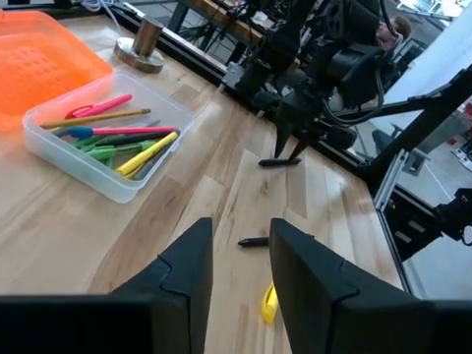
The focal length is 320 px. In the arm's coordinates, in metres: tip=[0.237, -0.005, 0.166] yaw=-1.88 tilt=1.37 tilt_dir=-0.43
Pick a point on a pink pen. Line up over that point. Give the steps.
Pink pen: pixel (87, 111)
Spot straight below the gripper: below the picture
Error right in the picture ≈ -0.115 m
Error up in the picture ≈ 0.291 m
Picture right, in the arm's axes = (cos(yaw), sin(yaw)) = (cos(-1.88), sin(-1.88)) = (-0.304, -0.953)
Picture up, in the arm's axes = (-sin(yaw), cos(yaw)) = (0.953, -0.304)
Move = error right × picture right + error up × picture up = -0.115 × (-0.304, -0.953) + 0.291 × (0.953, -0.304) = (0.312, 0.021) m
New position = tip + move = (0.237, -0.005) + (0.312, 0.021) = (0.549, 0.016) m
Length of the move = √(0.312² + 0.021²) = 0.313 m
Lined up to begin with (within 0.02 m)? 0.313 ≥ 0.02, so no
